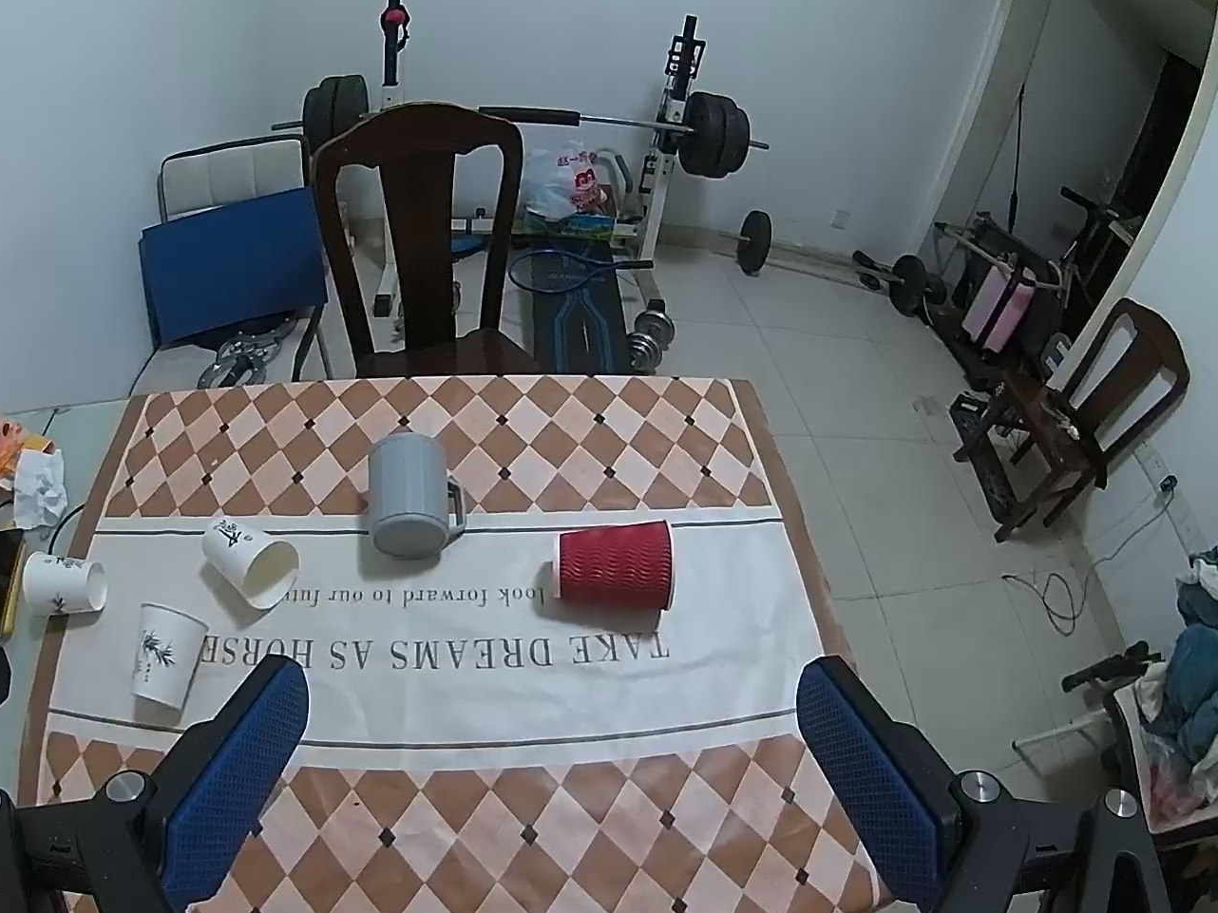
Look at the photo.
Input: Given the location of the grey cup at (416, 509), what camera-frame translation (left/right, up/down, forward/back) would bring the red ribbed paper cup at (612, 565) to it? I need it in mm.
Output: 174 mm left, 49 mm up, 6 mm forward
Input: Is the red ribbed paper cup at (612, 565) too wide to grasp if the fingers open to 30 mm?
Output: Yes
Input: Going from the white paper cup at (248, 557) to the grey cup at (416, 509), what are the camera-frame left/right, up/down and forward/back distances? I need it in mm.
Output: 151 mm right, 43 mm up, 42 mm forward
